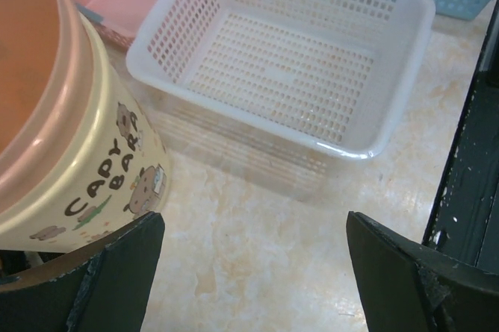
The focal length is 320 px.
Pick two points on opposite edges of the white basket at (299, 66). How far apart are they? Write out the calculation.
Real size: about 34.3 cm
Opposite edges: (137, 79), (414, 79)
Size in pixels = 414 - 137 = 277 px
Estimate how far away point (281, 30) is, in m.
0.54
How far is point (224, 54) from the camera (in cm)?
53.4
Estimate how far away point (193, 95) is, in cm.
39.6
